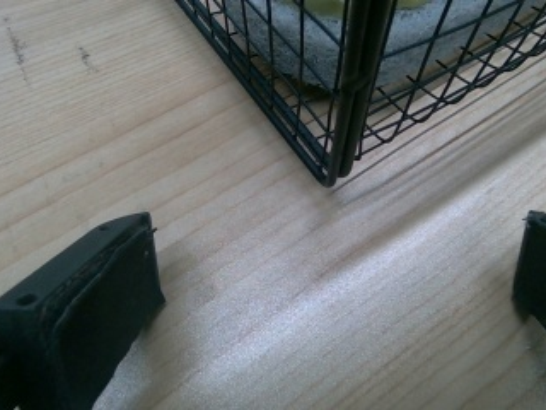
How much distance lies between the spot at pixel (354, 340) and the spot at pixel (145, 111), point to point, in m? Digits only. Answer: 0.098
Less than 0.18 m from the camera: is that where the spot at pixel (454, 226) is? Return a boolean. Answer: true
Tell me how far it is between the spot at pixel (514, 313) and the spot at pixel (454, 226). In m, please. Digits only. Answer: 0.027
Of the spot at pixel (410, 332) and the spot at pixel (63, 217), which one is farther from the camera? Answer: spot at pixel (63, 217)
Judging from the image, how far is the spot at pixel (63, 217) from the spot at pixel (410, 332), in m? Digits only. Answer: 0.102
